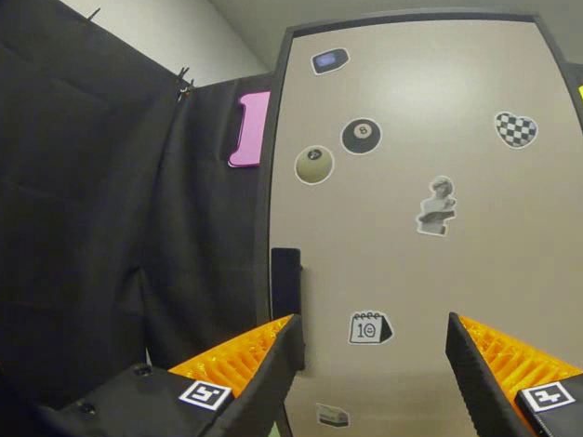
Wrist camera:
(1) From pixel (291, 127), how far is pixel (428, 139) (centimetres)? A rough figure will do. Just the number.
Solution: 15
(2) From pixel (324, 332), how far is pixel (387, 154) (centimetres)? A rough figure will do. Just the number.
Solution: 21
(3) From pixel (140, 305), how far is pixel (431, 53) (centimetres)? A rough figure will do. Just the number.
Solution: 110
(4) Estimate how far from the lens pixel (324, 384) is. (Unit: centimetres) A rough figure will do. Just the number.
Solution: 27
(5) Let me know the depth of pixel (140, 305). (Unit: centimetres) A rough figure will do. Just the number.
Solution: 91
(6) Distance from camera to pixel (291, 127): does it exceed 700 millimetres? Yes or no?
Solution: No
